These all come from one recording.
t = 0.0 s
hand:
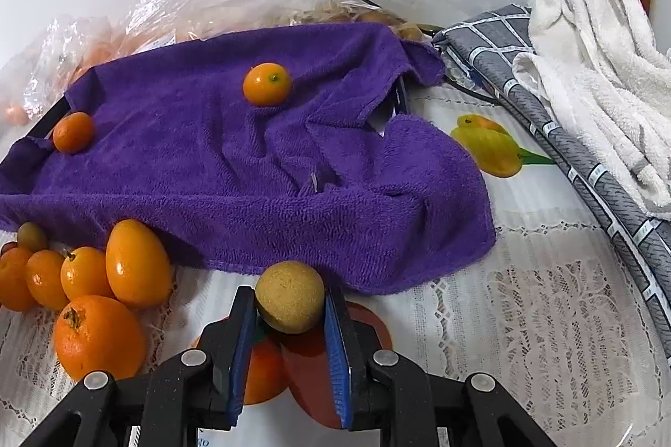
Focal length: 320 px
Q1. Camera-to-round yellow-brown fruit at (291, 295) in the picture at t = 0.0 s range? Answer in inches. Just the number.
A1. 4.3

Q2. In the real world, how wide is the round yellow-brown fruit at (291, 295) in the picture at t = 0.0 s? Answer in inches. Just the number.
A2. 1.0

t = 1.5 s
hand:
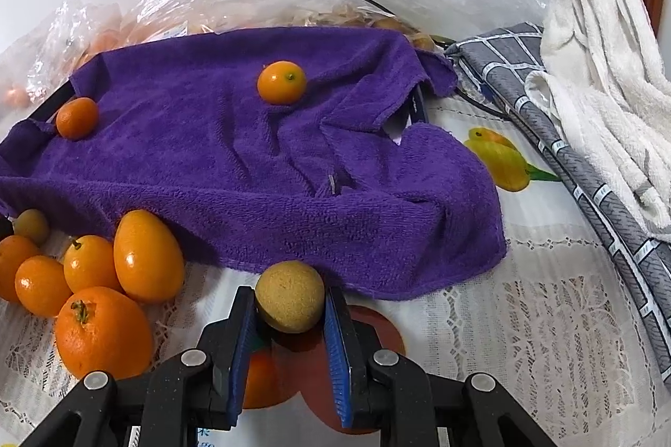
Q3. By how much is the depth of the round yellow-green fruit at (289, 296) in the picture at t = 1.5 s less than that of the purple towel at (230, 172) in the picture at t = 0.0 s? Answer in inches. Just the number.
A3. 2.7

